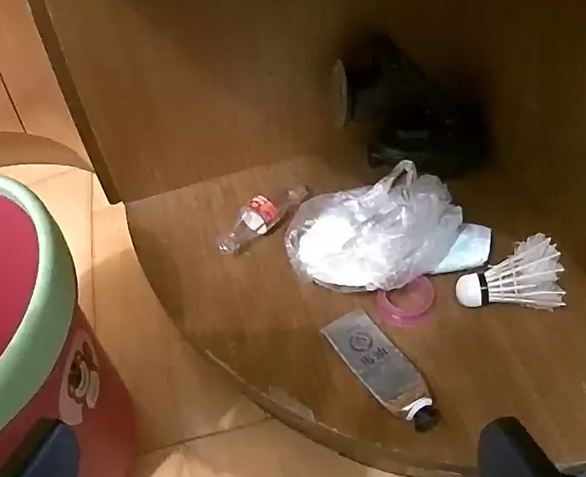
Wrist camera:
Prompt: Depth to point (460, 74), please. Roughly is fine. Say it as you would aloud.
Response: Twenty inches.

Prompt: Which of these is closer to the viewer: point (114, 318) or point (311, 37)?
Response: Point (311, 37).

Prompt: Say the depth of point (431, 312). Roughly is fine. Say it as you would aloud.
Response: Sixteen inches.

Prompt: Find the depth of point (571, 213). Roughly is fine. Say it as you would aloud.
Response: Sixteen inches.

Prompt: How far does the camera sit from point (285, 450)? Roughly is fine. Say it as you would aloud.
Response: Eighteen inches.

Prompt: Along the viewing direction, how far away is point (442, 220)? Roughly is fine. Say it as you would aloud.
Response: Sixteen inches.

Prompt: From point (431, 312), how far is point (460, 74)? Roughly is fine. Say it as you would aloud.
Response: Ten inches.

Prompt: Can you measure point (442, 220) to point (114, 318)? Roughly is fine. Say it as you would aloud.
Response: Sixteen inches.

